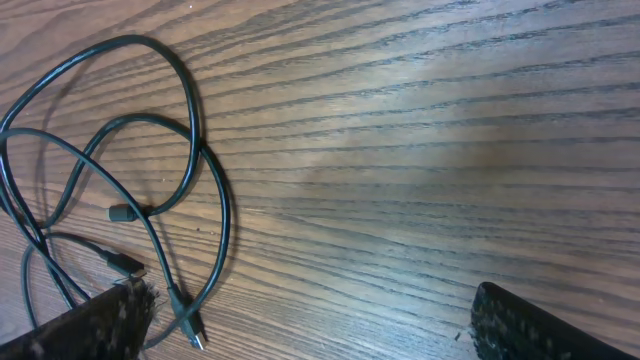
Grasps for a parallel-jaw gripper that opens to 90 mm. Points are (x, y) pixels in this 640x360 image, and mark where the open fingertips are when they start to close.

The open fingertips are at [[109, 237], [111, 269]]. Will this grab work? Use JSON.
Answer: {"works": true}

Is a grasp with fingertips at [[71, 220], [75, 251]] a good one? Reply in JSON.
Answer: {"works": false, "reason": "misses"}

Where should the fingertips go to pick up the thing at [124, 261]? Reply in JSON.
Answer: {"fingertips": [[114, 234], [117, 276]]}

